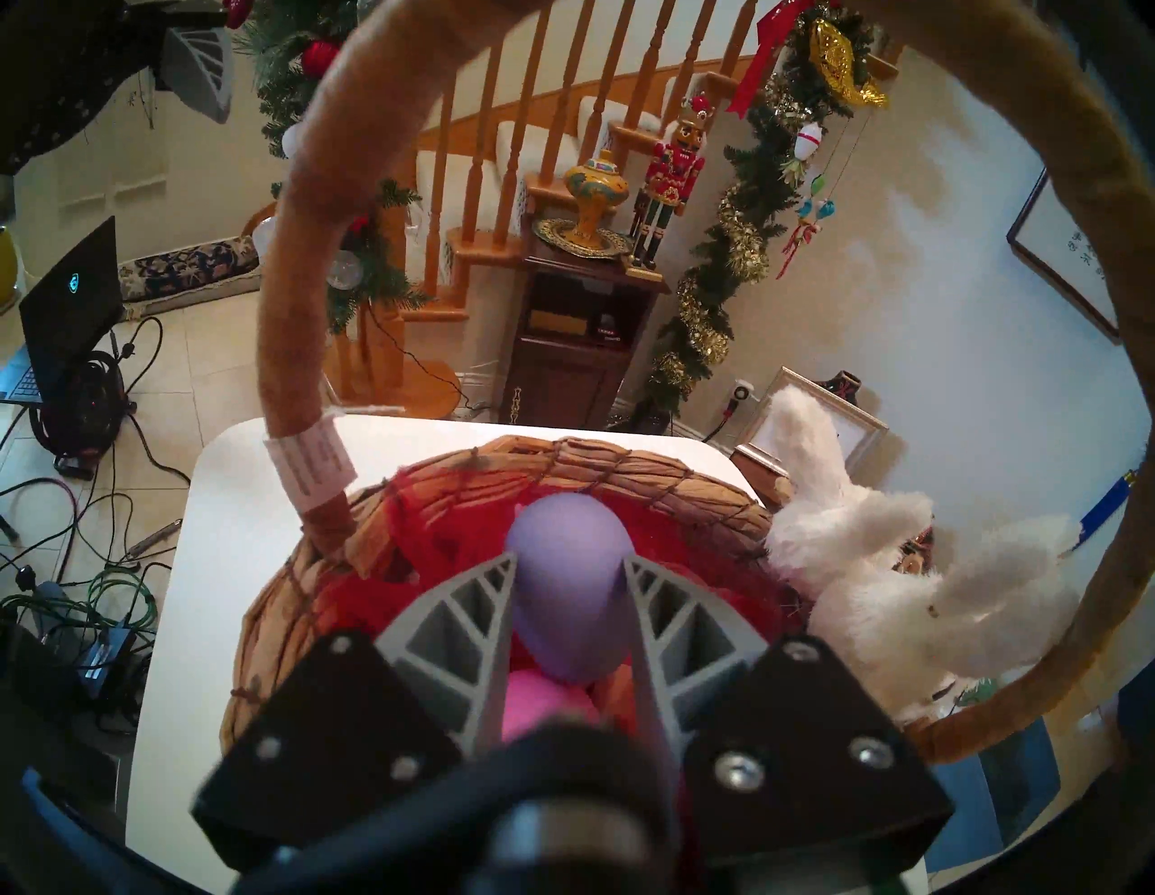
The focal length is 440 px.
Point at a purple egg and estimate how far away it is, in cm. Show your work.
Location: (565, 599)
Edges: (563, 680), (572, 493)
Span in pixels = sqrt((572 - 563)**2 + (680 - 493)**2) = 187 px
Physical span ~ 5.2 cm
Distance = focal length * physical span / span in pixels = 440 * 5.2 / 187 = 12.2 cm
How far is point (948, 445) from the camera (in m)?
1.016
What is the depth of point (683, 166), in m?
0.827
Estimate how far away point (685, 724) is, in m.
0.071
